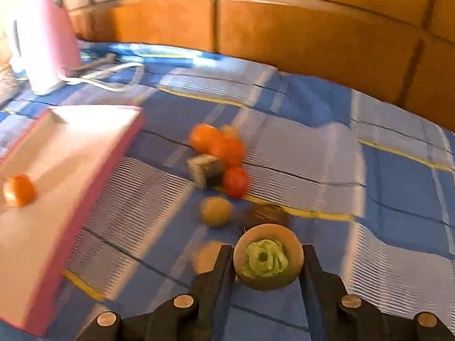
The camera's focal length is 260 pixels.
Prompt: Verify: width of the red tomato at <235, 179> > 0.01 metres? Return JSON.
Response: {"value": true}

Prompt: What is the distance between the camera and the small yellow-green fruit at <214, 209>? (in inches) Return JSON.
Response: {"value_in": 8.8}

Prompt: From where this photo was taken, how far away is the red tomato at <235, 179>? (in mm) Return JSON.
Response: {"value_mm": 247}

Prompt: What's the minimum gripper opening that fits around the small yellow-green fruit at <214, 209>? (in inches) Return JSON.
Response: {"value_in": 1.1}

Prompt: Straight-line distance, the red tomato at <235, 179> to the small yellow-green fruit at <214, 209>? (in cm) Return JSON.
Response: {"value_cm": 3.9}

